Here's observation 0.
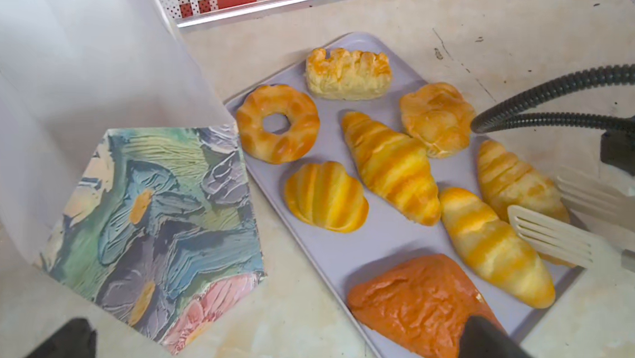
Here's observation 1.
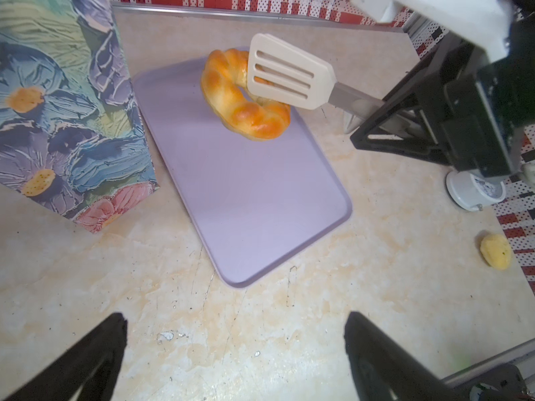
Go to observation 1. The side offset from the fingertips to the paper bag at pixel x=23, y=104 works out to one hundred twenty-eight millimetres left.
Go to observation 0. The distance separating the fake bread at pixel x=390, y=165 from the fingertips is three hundred thirty-five millimetres.
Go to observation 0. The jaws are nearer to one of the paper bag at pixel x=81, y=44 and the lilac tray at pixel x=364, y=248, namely the paper bag.
